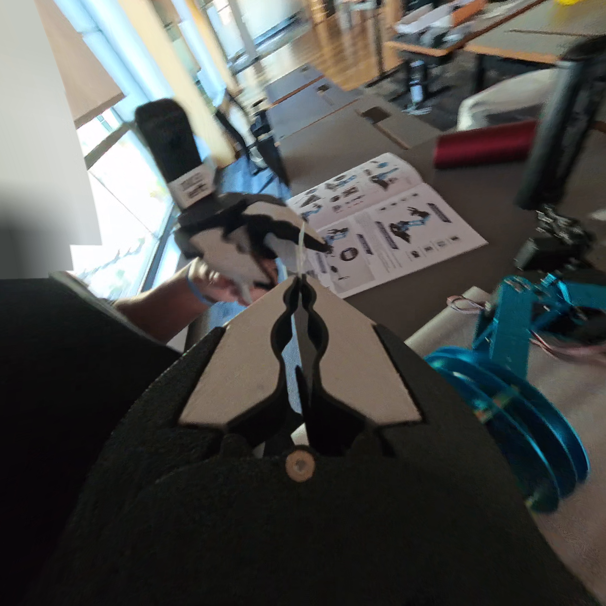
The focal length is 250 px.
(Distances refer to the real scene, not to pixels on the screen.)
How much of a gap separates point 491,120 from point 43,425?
75.5 cm

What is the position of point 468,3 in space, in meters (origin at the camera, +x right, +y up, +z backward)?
(1.347, 2.431, -2.064)

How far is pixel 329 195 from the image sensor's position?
23.96 inches

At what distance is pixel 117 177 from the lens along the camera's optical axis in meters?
2.475

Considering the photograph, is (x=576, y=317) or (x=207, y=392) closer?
(x=207, y=392)

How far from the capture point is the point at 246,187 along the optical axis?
11.710ft

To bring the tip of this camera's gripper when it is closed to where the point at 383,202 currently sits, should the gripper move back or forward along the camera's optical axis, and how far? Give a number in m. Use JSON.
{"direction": "forward", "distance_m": 0.369}

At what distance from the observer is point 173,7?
13.263 feet

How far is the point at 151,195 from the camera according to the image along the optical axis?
2921 mm

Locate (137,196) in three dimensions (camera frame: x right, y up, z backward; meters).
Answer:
(-1.734, 1.113, -2.658)

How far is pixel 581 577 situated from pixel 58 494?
357 millimetres

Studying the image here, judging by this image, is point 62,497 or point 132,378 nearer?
point 62,497

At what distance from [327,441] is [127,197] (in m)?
3.080

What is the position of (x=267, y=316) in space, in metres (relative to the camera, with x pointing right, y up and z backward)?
(-0.014, -0.005, -0.100)

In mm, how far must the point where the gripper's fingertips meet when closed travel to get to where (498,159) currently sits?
525

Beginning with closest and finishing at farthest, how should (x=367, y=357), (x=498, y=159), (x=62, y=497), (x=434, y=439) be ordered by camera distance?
(x=434, y=439) < (x=367, y=357) < (x=62, y=497) < (x=498, y=159)

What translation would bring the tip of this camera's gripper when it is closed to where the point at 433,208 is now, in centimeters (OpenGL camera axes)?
(23.8, 15.6, -30.9)

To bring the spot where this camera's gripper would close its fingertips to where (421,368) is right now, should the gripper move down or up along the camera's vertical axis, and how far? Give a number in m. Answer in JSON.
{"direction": "down", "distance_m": 0.035}

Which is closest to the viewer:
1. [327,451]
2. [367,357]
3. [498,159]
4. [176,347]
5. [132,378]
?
[367,357]

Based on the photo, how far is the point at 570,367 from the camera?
10.02 inches

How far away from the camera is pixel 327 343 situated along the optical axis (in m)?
0.088

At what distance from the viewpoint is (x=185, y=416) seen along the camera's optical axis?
0.213ft

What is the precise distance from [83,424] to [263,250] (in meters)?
0.191

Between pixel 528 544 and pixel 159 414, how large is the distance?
0.080 m

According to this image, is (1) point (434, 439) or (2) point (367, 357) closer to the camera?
(1) point (434, 439)

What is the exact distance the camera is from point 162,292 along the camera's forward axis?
1.139 feet

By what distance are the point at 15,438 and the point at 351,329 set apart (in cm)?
20.5
